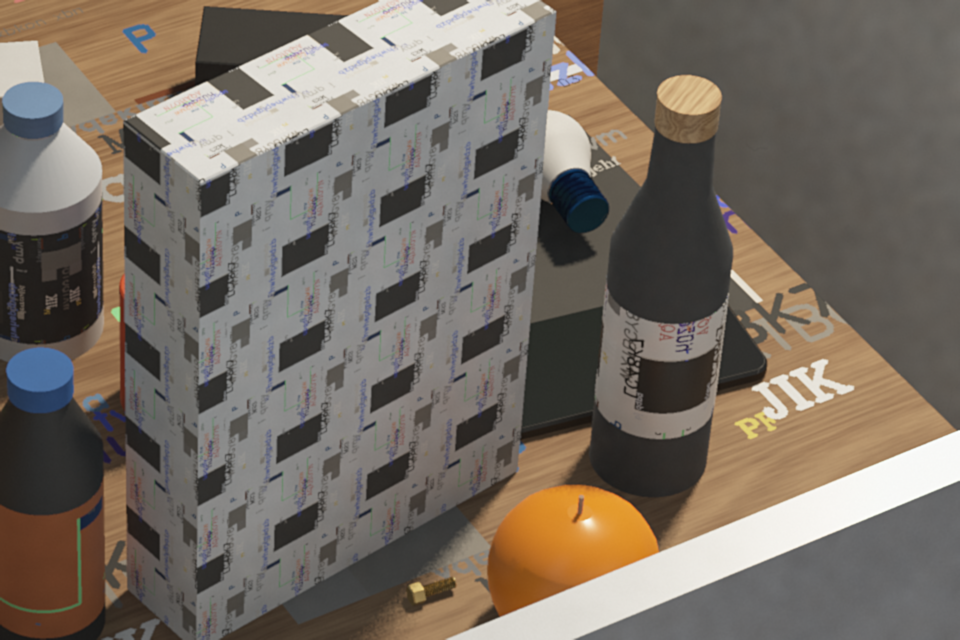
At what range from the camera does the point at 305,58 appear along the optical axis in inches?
66.14

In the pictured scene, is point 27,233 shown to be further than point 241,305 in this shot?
Yes

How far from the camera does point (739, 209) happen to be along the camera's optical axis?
8.152 feet

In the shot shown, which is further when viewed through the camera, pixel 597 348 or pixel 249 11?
pixel 249 11

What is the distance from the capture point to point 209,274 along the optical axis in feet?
5.407

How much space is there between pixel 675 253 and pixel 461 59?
0.566ft

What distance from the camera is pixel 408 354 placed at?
1784 mm

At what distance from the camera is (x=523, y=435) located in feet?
6.298

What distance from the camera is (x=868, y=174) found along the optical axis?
2336 millimetres

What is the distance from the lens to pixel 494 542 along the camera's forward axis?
178.9 centimetres

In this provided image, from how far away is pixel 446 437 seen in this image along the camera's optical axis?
1844mm

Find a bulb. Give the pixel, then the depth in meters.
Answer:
(571,175), 2.031 meters

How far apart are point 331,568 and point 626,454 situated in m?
0.161

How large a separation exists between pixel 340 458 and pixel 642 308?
163 millimetres

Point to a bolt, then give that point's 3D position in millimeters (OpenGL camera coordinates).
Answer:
(427, 590), at (-25, -131, -1828)

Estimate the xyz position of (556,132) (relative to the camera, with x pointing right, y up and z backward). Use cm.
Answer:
(4.1, 10.1, -204.2)

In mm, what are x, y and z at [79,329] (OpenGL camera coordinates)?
(-206, -5, -1941)

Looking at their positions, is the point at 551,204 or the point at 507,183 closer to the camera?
the point at 507,183

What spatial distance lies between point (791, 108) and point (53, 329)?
0.633 metres
